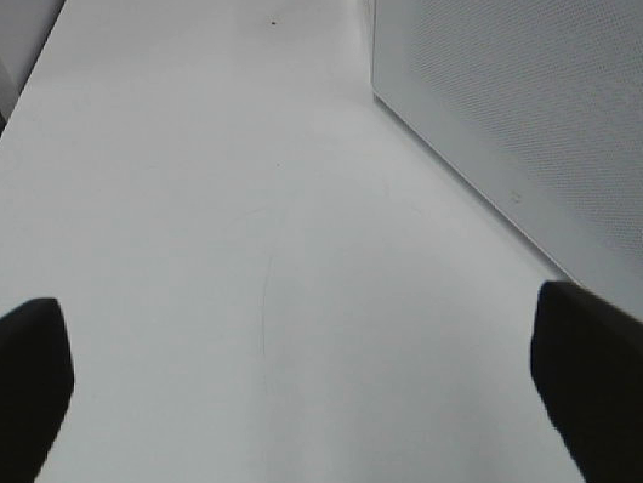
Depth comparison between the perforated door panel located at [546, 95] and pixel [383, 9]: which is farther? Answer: pixel [383, 9]
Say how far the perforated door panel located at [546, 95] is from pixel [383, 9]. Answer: 168 millimeters
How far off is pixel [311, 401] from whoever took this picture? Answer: 379 millimeters
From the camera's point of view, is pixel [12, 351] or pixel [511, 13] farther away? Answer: pixel [511, 13]
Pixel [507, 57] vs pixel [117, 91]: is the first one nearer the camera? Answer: yes
